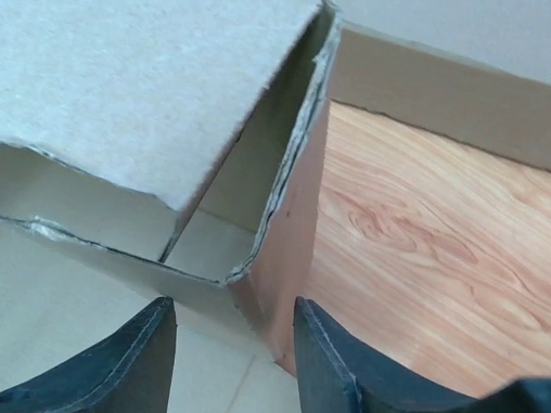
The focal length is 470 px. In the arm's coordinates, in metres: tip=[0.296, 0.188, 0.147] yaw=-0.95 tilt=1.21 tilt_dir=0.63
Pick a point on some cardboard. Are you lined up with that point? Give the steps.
Cardboard: at (218, 255)
Going straight down, the gripper lands at: (216, 311)
Offset right in the image: about -0.009 m
Offset up in the image: about 0.063 m
Image right, in the arm's axes = (cos(yaw), sin(yaw)) = (cos(-0.95), sin(-0.95)) = (0.582, -0.813)
Image up, in the arm's axes = (-sin(yaw), cos(yaw)) = (0.813, 0.582)
Move = offset right * image right + offset up * image up = -0.009 * (0.582, -0.813) + 0.063 * (0.813, 0.582) = (0.046, 0.044) m
New position = tip + move = (0.296, 0.188) + (0.046, 0.044) = (0.342, 0.232) m
Length of the move = sqrt(0.046^2 + 0.044^2) = 0.064 m
Lined up (within 0.02 m)? 0.064 >= 0.02, so no
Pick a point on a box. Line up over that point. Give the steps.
Box: at (522, 76)
Going straight down, the gripper lands at: (216, 311)
Offset right in the image: about 0.158 m
Offset up in the image: about 0.140 m
Image right, in the arm's axes = (cos(yaw), sin(yaw)) = (cos(-0.95), sin(-0.95)) = (0.582, -0.813)
Image up, in the arm's axes = (-sin(yaw), cos(yaw)) = (0.813, 0.582)
Move = offset right * image right + offset up * image up = 0.158 * (0.582, -0.813) + 0.140 * (0.813, 0.582) = (0.206, -0.047) m
New position = tip + move = (0.296, 0.188) + (0.206, -0.047) = (0.502, 0.141) m
Length of the move = sqrt(0.206^2 + (-0.047)^2) = 0.211 m
Already lined up (within 0.02 m)? 0.211 >= 0.02, so no
